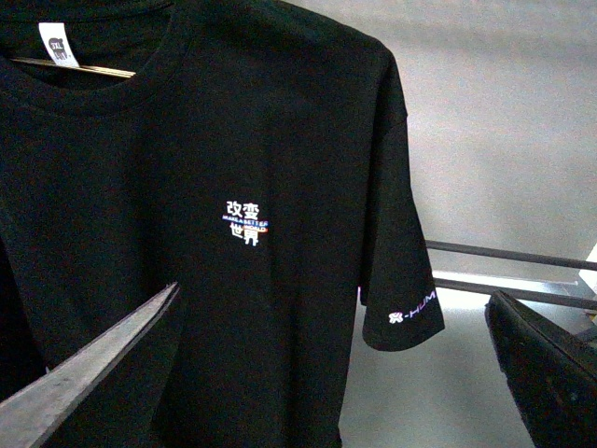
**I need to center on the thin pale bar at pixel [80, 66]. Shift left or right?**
left

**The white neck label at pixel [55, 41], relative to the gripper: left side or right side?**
left

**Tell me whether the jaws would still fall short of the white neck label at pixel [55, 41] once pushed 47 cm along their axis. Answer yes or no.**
No

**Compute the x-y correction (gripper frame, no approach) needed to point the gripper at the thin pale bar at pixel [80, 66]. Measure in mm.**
left by 165, up by 36

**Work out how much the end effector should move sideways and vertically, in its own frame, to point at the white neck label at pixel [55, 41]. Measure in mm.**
left by 177, up by 52

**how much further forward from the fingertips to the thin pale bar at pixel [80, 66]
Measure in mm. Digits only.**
208

